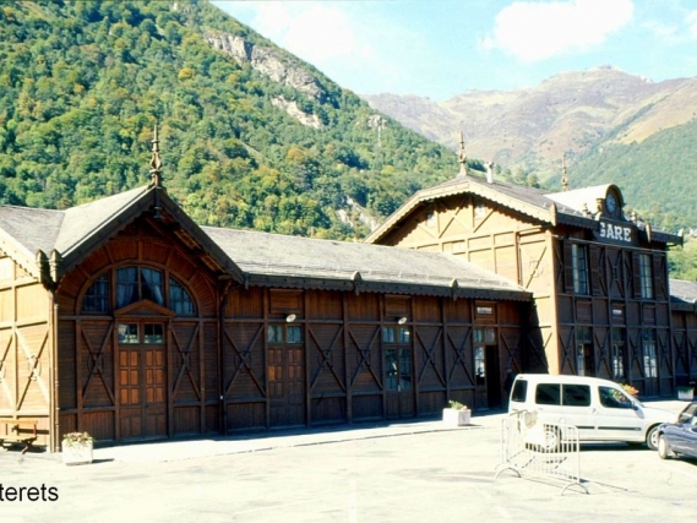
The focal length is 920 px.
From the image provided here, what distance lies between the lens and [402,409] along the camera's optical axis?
1198 inches

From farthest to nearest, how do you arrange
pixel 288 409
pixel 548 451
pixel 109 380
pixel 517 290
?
pixel 517 290 > pixel 288 409 > pixel 109 380 > pixel 548 451

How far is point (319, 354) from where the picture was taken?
2792cm

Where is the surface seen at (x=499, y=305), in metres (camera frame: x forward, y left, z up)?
(34.70, -5.72, -1.67)

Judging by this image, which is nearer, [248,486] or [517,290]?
[248,486]

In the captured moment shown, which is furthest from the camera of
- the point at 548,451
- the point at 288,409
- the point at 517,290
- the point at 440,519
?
the point at 517,290

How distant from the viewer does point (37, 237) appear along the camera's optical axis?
2312 cm

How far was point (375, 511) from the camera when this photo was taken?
44.0 feet

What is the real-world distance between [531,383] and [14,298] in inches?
521

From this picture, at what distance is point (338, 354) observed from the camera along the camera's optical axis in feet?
93.7

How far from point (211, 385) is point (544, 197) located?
62.2ft

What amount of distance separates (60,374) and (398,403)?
12.2m

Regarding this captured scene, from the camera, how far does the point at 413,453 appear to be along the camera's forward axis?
68.9 feet

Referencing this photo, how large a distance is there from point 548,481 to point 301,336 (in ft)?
41.1

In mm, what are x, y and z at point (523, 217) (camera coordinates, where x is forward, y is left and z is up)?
(35836, -6867, 1728)

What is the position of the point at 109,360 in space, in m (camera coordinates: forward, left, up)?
(22.97, 5.96, -2.48)

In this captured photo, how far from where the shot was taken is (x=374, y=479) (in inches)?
659

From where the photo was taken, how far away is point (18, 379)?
23020 mm

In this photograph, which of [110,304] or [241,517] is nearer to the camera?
[241,517]

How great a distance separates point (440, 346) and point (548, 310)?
541 centimetres

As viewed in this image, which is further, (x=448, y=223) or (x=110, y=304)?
(x=448, y=223)

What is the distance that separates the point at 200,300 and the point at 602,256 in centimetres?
1926

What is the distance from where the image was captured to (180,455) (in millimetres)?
20827
